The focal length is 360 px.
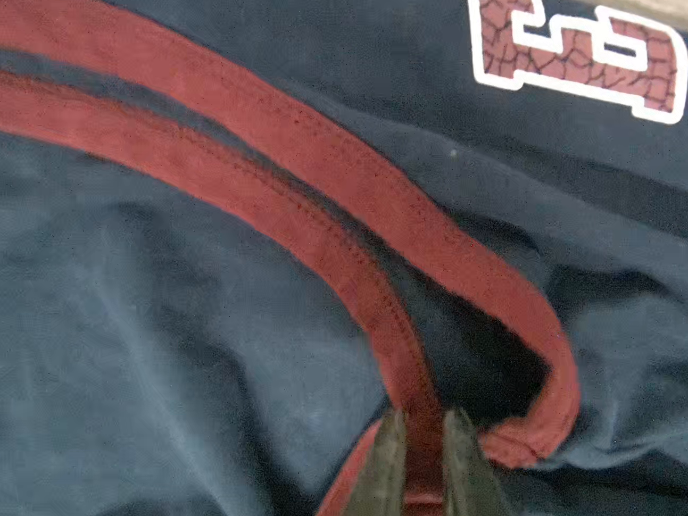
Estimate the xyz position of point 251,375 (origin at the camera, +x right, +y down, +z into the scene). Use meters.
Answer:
(-0.026, 0.032, 0.118)

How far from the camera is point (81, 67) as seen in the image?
0.348ft

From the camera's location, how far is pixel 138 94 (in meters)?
0.107

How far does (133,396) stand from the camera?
0.126m

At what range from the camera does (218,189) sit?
105mm

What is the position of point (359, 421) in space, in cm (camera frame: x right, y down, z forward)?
(0.6, 4.7, 11.5)

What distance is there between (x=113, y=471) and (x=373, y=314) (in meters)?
0.096

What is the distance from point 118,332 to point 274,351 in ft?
0.145

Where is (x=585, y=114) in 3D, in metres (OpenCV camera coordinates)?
(0.069, -0.039, 0.089)

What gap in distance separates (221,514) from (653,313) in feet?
0.488

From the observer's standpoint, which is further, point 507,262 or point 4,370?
point 4,370

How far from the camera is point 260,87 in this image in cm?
10.0

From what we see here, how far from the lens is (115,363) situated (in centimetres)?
12.4

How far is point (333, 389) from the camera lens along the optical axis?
11.4cm

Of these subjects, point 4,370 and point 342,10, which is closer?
point 342,10

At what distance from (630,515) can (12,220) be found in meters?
0.206

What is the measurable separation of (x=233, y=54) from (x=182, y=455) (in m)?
0.111

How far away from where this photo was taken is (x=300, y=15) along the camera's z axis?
0.097 m

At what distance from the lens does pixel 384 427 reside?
0.086 m

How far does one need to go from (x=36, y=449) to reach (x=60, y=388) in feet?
0.067

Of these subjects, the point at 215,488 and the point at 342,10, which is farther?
the point at 215,488
